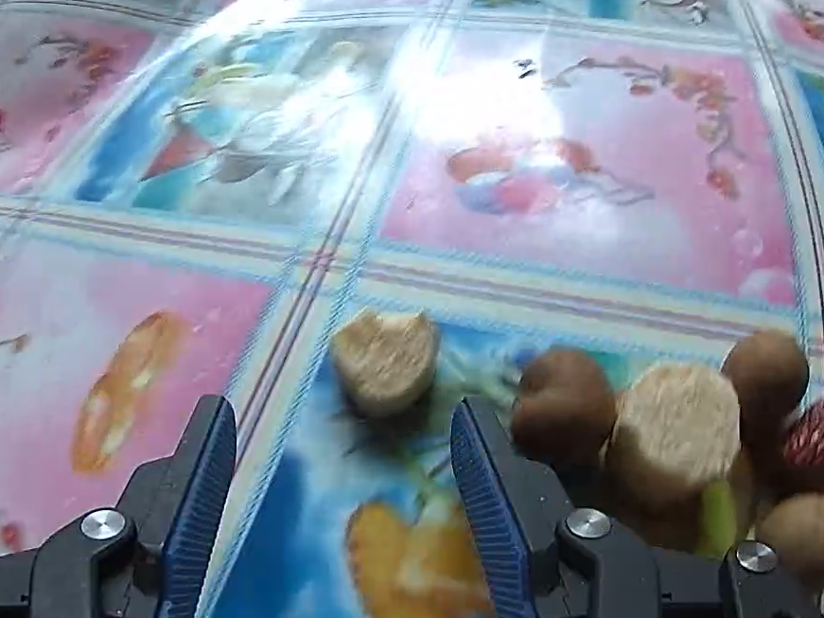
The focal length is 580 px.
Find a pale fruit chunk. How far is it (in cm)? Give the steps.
Location: (384, 356)
Edge pixels: (379, 418), (385, 312)
Apparent span = √((385 - 379)² + (418 - 312)²) = 106 px
Real span ≈ 2.5 cm
Distance from the camera = focal length · real span / apparent span = 580 · 2.5 / 106 = 13.7 cm
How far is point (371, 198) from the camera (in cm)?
18.7
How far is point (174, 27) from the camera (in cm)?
30.8
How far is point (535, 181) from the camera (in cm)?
17.5
